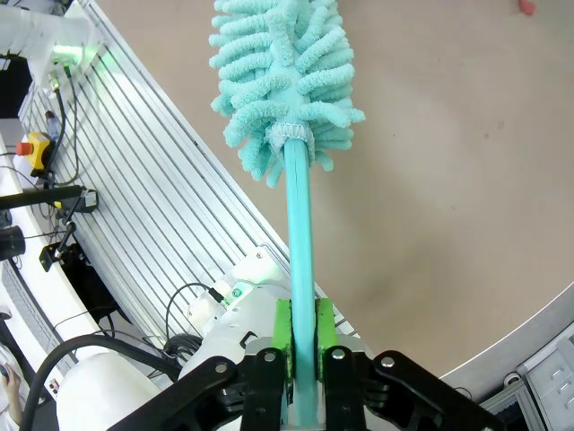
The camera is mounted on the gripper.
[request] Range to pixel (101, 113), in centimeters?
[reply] 62.0 cm.
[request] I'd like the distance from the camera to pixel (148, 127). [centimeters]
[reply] 59.6 cm.
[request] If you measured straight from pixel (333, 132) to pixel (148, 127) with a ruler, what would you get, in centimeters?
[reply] 54.6 cm.
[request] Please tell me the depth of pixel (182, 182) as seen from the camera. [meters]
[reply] 0.602 m.
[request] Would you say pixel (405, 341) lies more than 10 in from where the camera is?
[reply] Yes.
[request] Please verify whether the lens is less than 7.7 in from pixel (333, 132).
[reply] Yes.
